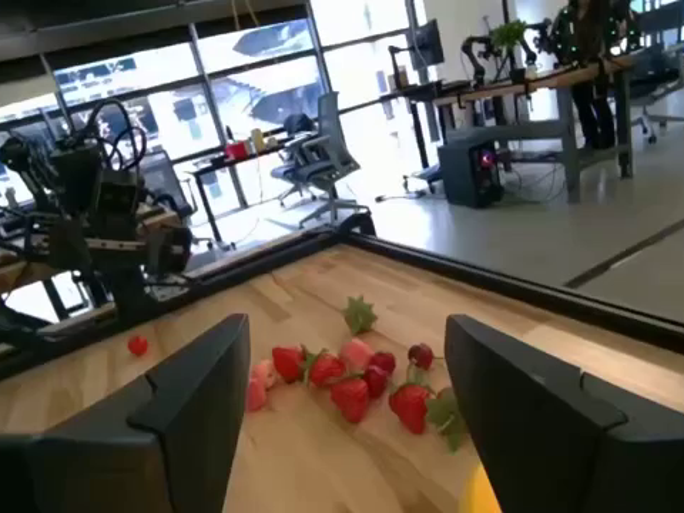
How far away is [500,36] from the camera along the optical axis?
3.520 metres

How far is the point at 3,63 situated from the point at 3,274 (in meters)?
3.860

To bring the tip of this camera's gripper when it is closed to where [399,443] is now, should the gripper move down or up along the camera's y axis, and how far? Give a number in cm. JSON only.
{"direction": "down", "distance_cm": 12.0}

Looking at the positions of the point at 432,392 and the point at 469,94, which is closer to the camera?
the point at 432,392

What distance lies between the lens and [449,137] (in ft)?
13.269

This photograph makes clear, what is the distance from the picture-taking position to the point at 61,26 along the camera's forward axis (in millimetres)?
4251

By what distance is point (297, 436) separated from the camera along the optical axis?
1.242 ft

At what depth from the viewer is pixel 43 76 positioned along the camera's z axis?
4285 mm

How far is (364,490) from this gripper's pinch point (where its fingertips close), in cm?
24.5

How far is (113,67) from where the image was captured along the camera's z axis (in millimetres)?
4524

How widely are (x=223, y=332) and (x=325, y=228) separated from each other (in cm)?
78.9

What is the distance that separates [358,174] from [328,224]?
4.383m

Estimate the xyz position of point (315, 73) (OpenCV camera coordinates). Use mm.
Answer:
(-301, -2046, 5155)

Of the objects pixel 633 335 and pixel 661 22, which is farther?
pixel 661 22

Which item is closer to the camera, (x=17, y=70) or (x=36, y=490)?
(x=36, y=490)

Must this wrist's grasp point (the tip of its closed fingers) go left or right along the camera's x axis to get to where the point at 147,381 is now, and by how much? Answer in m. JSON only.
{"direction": "left", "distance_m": 0.034}

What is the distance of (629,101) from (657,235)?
1.485 m

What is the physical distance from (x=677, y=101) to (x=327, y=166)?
12.570ft

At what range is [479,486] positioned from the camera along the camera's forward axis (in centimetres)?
25.9

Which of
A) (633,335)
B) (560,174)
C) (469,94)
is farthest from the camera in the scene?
(560,174)

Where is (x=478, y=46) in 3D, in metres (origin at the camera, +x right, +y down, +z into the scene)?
(1.256, -1.951, 4.350)

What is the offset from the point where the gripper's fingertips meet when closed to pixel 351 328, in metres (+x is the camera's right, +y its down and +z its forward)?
(0.005, 0.061, 0.406)

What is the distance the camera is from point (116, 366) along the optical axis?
58.2cm

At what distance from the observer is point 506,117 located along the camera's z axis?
12.907ft

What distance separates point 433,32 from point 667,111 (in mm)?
2521

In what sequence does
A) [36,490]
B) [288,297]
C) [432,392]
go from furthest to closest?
[288,297] > [432,392] > [36,490]

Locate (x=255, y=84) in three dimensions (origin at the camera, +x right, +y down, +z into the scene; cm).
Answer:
(-94.5, -187.1, 499.1)
